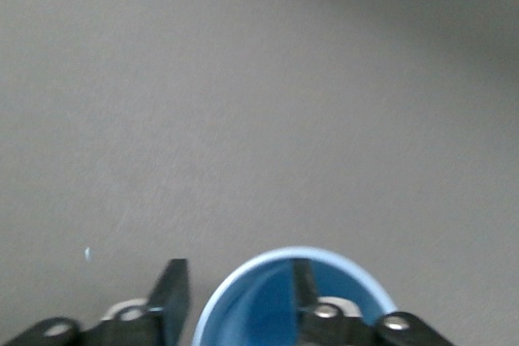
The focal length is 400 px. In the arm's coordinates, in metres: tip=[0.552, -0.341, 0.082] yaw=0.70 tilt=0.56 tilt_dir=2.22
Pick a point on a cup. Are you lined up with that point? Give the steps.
Cup: at (245, 336)
Spot straight below the gripper: (241, 301)
Gap right in the image ≈ 0.000 m
Gap up in the image ≈ -0.013 m
Image right, in the arm's axes = (cos(yaw), sin(yaw)) = (cos(0.70), sin(0.70)) = (0.765, 0.644)
Image up, in the arm's axes = (-sin(yaw), cos(yaw)) = (-0.644, 0.765)
Move = gap right × image right + gap up × image up = 0.000 × (0.765, 0.644) + (-0.013) × (-0.644, 0.765) = (0.008, -0.010) m
Goal = tip + move = (0.552, -0.341) + (0.008, -0.010) = (0.560, -0.351) m
Length of the move = √(0.008² + (-0.010)²) = 0.013 m
Lined up (within 0.02 m)? 0.013 < 0.02, so yes
